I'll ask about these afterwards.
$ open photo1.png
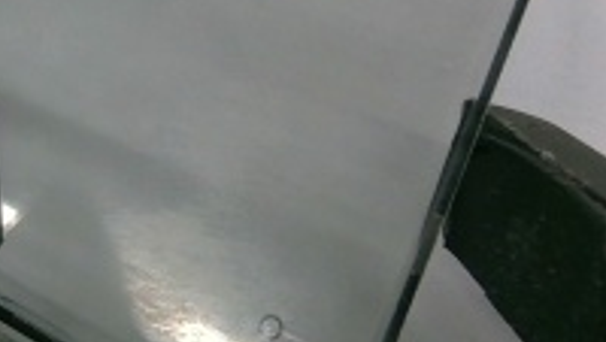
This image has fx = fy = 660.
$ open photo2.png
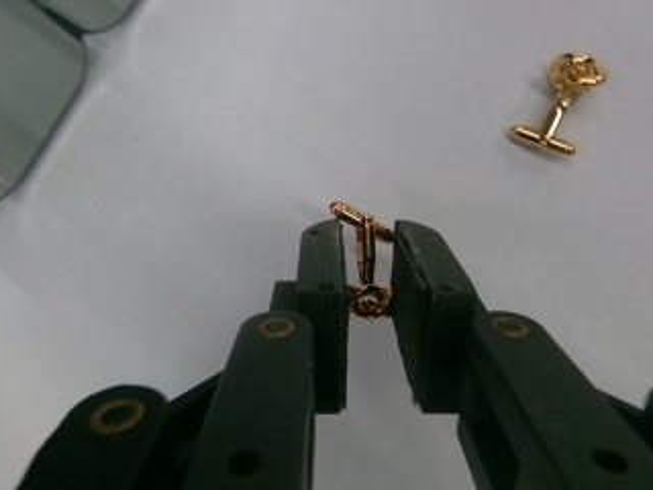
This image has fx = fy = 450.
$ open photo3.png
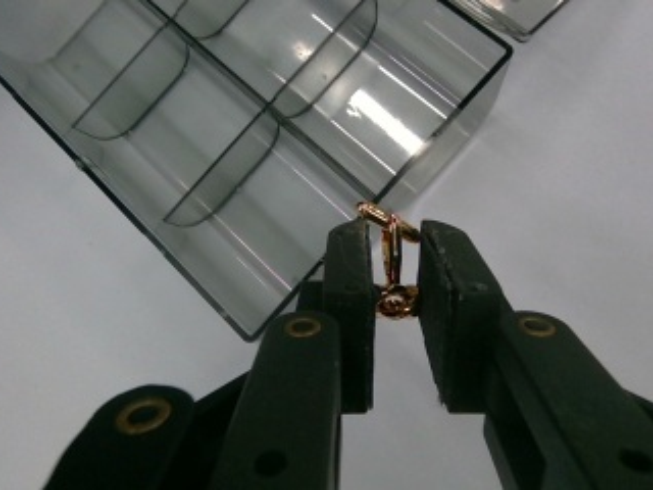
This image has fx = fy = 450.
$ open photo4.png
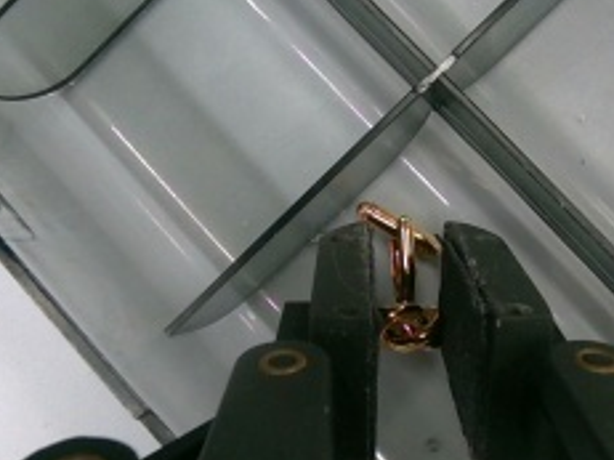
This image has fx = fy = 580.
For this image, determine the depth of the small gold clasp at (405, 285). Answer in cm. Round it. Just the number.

9

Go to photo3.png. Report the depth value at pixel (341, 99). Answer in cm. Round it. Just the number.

19

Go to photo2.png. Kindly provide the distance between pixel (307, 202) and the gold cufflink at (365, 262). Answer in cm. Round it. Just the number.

4

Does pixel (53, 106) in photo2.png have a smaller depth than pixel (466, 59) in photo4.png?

No

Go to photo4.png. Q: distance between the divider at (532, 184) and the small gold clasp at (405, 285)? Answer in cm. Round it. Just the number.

3

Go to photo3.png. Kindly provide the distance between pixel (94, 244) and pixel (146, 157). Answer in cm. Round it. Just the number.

5

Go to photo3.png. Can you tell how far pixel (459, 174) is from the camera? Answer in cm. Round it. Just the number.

17

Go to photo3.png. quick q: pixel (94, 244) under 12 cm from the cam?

No

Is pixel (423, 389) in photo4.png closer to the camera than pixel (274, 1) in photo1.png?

Yes

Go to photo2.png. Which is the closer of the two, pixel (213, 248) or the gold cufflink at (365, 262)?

gold cufflink at (365, 262)

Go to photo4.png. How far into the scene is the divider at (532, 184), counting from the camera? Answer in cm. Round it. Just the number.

10

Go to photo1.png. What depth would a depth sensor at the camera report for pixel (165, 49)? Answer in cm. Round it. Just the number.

14

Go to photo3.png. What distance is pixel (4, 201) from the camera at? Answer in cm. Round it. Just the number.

23

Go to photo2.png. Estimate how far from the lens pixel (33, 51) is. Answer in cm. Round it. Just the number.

13

